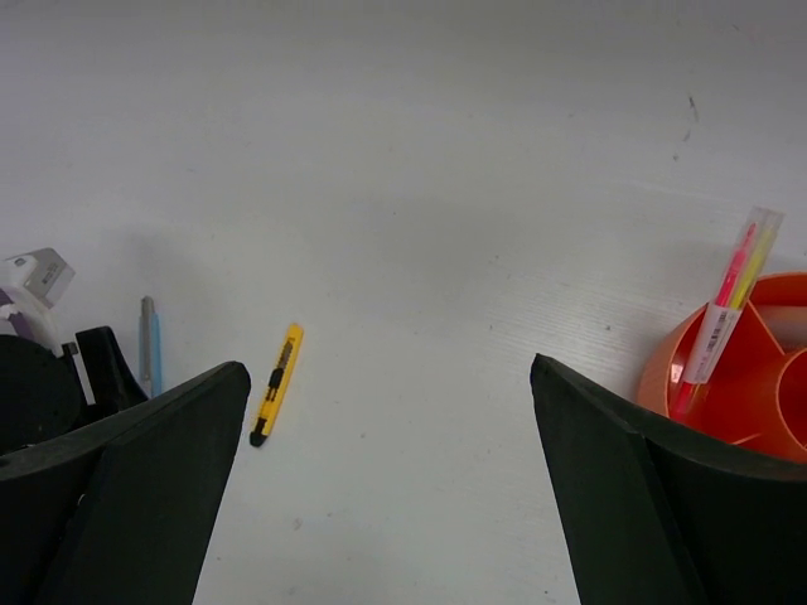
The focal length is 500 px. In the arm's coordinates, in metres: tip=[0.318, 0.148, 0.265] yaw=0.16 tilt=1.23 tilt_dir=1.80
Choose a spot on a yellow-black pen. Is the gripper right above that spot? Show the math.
Yellow-black pen: pixel (281, 374)
Going straight down, the gripper lands at: (463, 439)
Error right in the image ≈ -0.144 m
Error up in the image ≈ 0.054 m
Image right, in the arm's axes = (cos(yaw), sin(yaw)) = (cos(0.16), sin(0.16)) = (0.987, 0.159)
Image up, in the arm's axes = (-sin(yaw), cos(yaw)) = (-0.159, 0.987)
Move = error right * image right + error up * image up = -0.144 * (0.987, 0.159) + 0.054 * (-0.159, 0.987) = (-0.151, 0.030) m
Target = tip + move = (0.318, 0.148) + (-0.151, 0.030) = (0.167, 0.178) m
Length of the move = sqrt((-0.151)^2 + 0.030^2) = 0.154 m
Lined up (within 0.02 m)? 0.154 >= 0.02, so no
